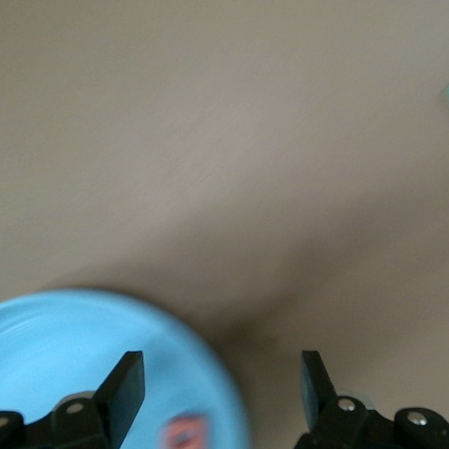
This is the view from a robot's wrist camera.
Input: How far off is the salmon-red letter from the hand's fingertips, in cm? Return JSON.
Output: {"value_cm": 8.8}
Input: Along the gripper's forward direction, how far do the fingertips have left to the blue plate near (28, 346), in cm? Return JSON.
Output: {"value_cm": 4.9}
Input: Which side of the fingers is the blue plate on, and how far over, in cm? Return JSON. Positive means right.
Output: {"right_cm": -11.9}
